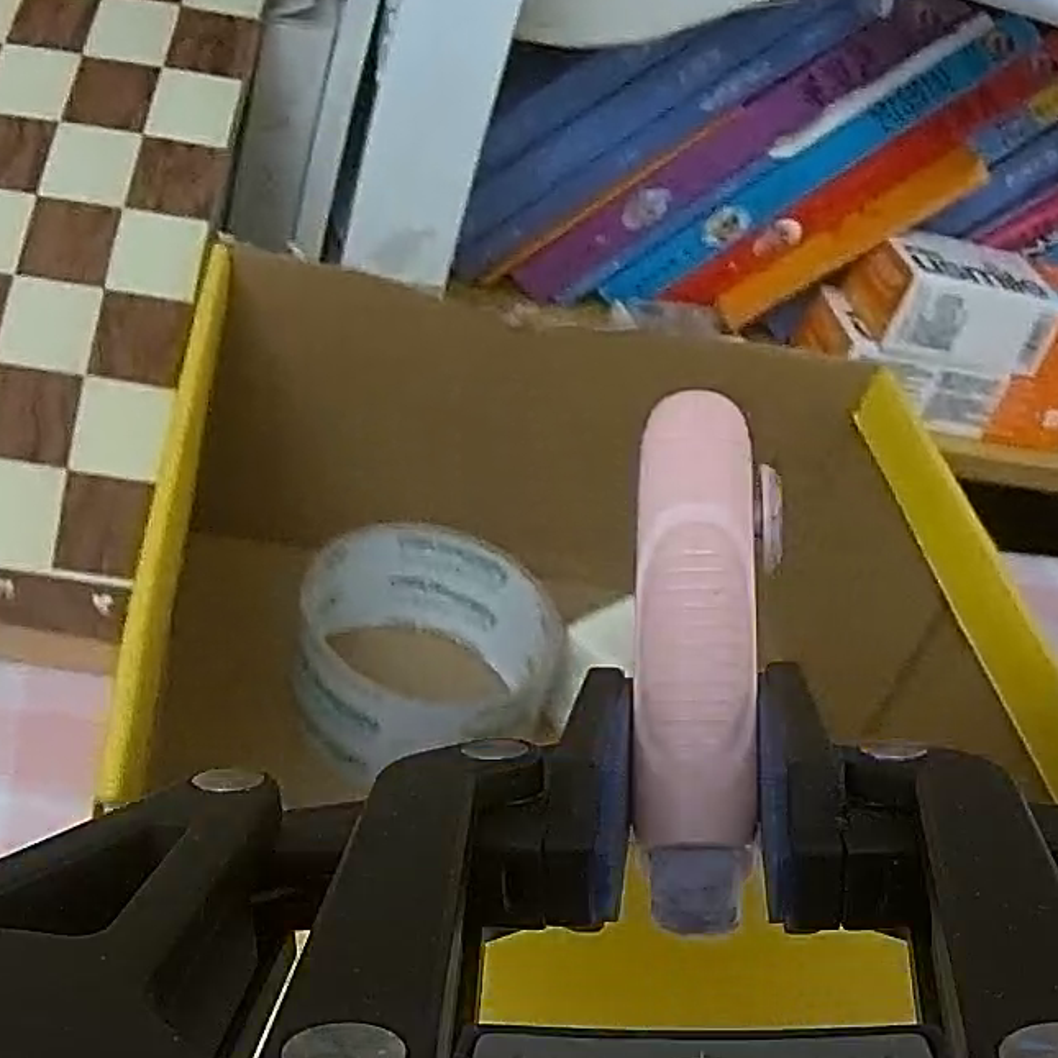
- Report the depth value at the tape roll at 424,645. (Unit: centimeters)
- 40.5 centimeters
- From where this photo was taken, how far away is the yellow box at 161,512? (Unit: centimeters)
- 25.3 centimeters
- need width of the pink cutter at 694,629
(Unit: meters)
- 0.015 meters
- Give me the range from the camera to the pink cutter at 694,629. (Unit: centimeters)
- 14.6 centimeters
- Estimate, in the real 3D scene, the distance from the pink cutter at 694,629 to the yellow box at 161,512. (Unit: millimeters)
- 160 millimeters
